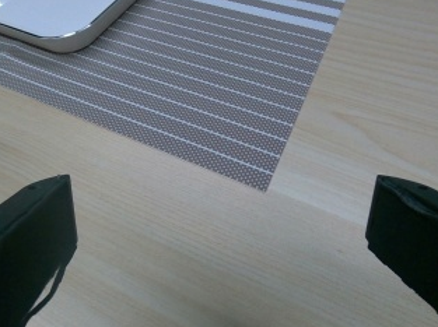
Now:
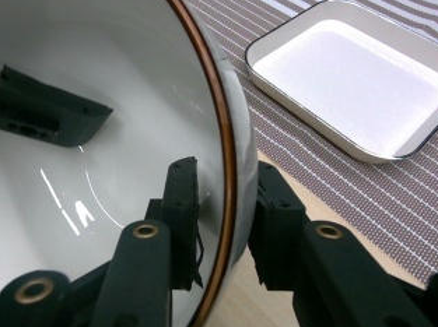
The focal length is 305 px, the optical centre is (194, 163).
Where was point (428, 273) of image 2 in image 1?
[112, 120]
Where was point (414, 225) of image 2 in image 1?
[107, 88]
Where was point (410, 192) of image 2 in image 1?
[111, 65]
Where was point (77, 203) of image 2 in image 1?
out of view
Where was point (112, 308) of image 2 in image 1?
on the gripper
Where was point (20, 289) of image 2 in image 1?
on the gripper
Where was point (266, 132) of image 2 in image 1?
out of view
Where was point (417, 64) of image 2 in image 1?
out of view
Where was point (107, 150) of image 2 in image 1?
out of view
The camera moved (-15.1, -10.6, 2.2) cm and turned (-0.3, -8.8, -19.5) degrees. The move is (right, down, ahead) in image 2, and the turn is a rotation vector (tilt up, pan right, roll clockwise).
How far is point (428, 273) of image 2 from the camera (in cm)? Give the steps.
In image 1: (112, 120)
Lens distortion: small
Corrected for the turn = (112, 120) rotated by (0.3, 8.8, 19.5) degrees = (178, 103)
Shift in x = 178 - 428 = -250 px
Pixels from centre = 178 - 194 = -16 px
Depth = (focal length × move right - pixels from centre × move ahead) / shift = (305 × (-15.1) - (-16) × 2.2) / (-250) = (-4605.5 - (-35.2)) / (-250) = -4570.3 / (-250) = 18.3 cm
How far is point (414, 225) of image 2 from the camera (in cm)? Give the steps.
In image 1: (107, 88)
Lens distortion: small
Corrected for the turn = (107, 88) rotated by (0.3, 8.8, 19.5) degrees = (184, 72)
Shift in x = 184 - 414 = -230 px
Pixels from centre = 184 - 194 = -10 px
Depth = (focal length × move right - pixels from centre × move ahead) / shift = (305 × (-15.1) - (-10) × 2.2) / (-230) = (-4605.5 - (-22)) / (-230) = -4583.5 / (-230) = 19.9 cm
